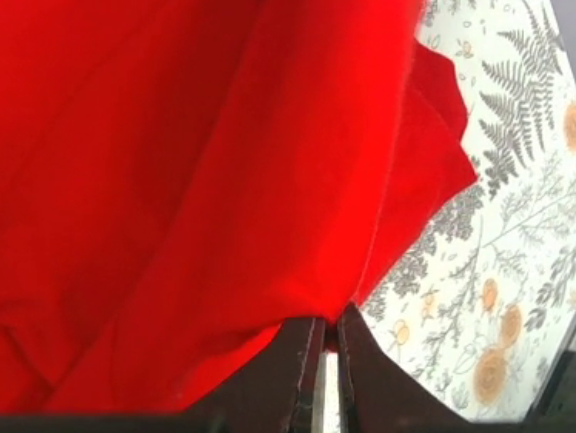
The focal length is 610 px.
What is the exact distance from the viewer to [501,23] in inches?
15.62

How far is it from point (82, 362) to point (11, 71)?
3.81 inches

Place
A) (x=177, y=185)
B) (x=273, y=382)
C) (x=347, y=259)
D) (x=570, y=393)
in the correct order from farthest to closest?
(x=570, y=393), (x=177, y=185), (x=347, y=259), (x=273, y=382)

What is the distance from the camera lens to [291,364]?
0.320 feet

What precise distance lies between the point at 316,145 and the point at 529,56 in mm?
324

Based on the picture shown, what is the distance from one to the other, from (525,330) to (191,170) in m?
0.305

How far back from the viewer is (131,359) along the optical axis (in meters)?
0.204

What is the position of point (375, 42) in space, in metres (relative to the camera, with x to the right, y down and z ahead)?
(0.025, -0.049, 0.169)

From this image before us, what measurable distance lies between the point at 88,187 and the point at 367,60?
0.106 m

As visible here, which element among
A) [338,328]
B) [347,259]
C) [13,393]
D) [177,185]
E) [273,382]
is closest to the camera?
[273,382]

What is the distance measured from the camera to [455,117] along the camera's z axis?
0.347 m

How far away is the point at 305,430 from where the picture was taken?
72mm

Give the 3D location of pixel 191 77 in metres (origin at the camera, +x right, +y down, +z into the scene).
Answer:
(-0.037, -0.053, 0.239)

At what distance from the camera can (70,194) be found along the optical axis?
208 mm

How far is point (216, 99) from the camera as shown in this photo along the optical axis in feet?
0.807

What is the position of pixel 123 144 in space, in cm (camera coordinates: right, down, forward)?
(-5.8, -2.6, 22.1)

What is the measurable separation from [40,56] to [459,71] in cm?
25.2

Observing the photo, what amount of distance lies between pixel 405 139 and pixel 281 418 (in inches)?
9.98

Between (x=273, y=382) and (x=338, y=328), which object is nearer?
(x=273, y=382)

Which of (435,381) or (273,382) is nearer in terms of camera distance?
(273,382)

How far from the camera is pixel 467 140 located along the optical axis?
37.5 centimetres

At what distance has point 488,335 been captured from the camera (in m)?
0.398

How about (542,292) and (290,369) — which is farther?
(542,292)
